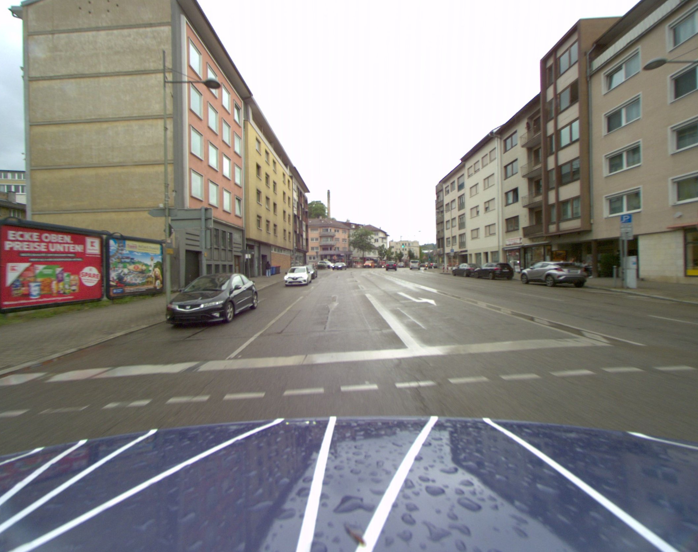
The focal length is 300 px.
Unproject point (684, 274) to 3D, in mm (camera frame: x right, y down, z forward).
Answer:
(17785, -130, 16984)

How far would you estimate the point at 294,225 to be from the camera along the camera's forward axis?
48563 millimetres

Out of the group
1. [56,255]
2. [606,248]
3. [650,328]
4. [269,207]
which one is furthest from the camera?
[269,207]

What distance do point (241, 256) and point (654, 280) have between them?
96.8ft

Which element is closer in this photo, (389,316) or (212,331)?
(212,331)

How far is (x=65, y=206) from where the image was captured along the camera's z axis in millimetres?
17595

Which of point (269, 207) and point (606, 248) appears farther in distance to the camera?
point (269, 207)

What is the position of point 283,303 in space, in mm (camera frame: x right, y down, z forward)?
(-3018, 1236, 13426)

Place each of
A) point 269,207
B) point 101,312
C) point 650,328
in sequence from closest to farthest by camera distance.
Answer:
point 650,328, point 101,312, point 269,207

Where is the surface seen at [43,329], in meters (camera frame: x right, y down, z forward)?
(-9.06, 1.59, 8.41)

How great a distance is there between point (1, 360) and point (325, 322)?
708 cm

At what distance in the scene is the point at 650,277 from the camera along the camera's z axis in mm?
18747

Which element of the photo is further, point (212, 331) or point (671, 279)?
point (671, 279)

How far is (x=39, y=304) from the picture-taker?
9.44 m

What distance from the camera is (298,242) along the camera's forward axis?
5173 centimetres

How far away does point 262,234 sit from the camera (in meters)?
32.0

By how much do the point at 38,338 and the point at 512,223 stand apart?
38.4 meters

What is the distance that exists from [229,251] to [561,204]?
27.6 meters

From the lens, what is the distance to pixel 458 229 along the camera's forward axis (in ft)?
155

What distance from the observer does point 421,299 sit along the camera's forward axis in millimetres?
12845

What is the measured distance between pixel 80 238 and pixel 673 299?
23.4 m

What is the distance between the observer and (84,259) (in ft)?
36.4

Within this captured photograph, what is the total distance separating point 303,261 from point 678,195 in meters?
50.8
